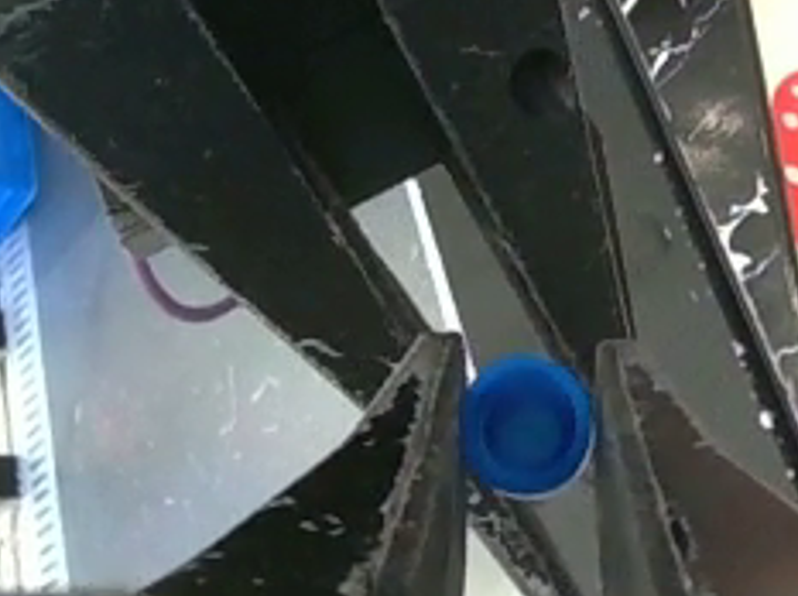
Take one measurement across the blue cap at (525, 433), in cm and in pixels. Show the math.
Actual size: about 1.4 cm
Opposite edges: (525, 357), (525, 498)
Apparent size = 498 - 357 = 141 px
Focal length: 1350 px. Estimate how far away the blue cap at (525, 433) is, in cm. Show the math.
Distance from the camera = focal length * actual size / apparent size = 1350 * 1.4 / 141 = 13.4 cm
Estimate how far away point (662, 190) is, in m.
0.517
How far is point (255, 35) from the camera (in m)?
0.163
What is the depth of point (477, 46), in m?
0.152
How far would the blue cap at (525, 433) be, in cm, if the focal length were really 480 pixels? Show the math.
Distance from the camera = focal length * actual size / apparent size = 480 * 1.4 / 141 = 4.8 cm
